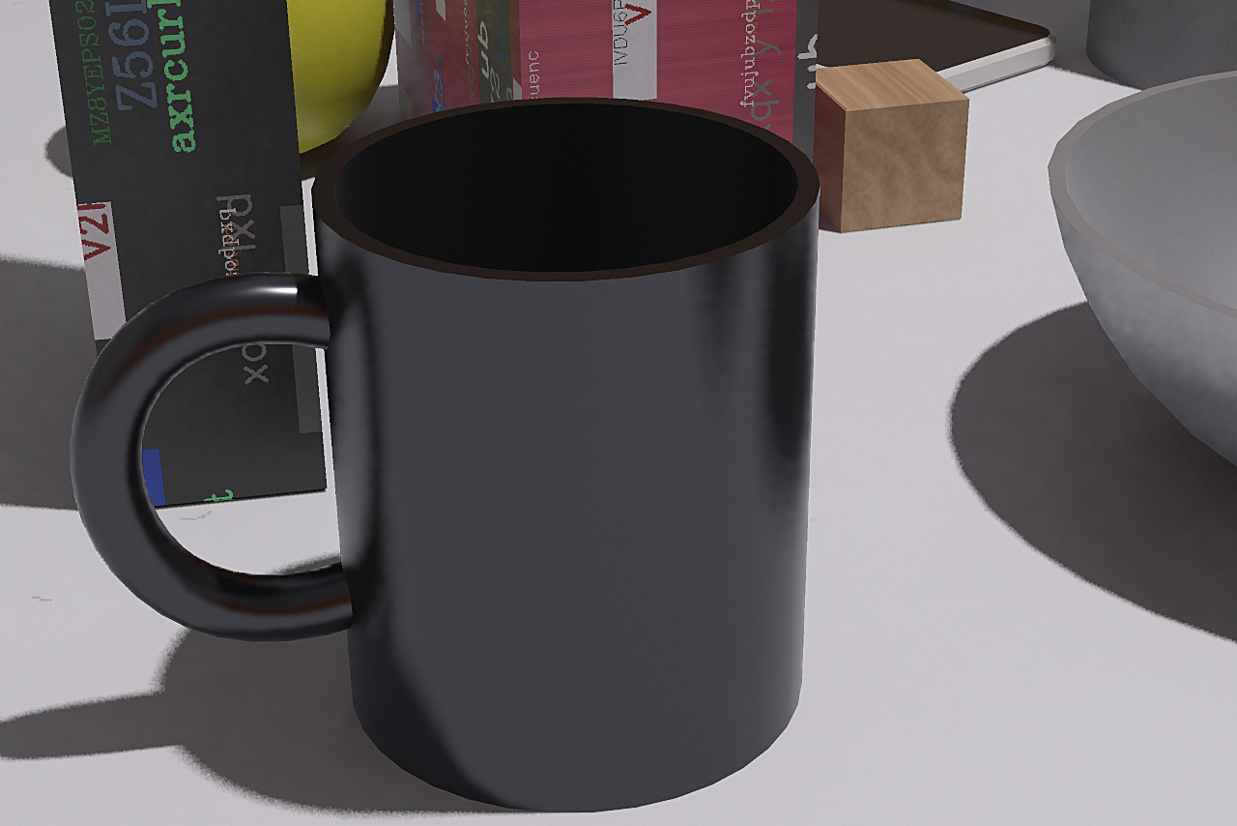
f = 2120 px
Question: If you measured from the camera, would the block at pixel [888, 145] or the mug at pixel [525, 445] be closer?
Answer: mug

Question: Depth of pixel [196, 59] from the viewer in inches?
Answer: 13.6

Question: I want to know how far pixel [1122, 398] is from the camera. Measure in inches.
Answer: 16.4

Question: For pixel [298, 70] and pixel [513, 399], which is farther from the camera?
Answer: pixel [298, 70]

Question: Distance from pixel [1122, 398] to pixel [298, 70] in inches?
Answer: 8.3

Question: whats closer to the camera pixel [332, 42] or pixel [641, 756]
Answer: pixel [641, 756]

